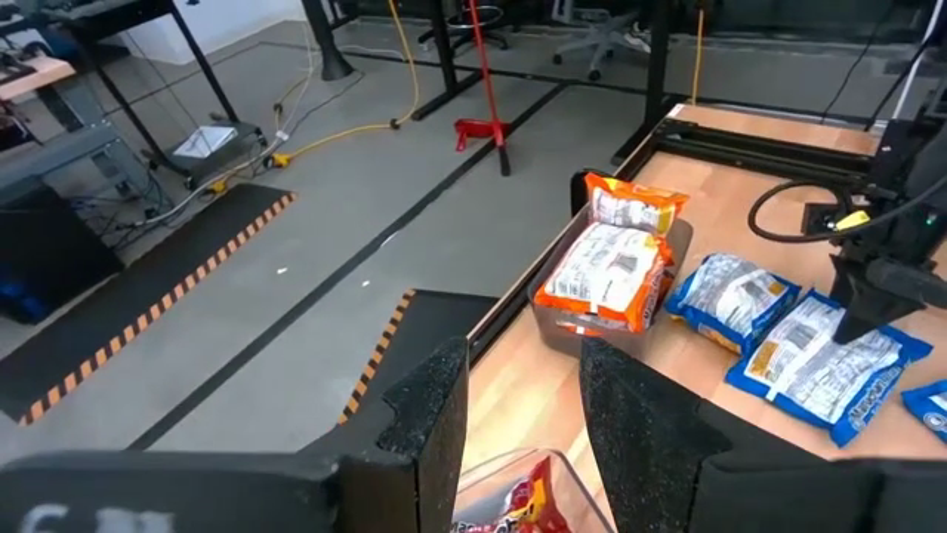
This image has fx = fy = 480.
To grasp the red-orange Maruchan packet at (637, 206), the gripper must open about two inches.
The longest visible dimension of the red-orange Maruchan packet at (637, 206) is four inches.
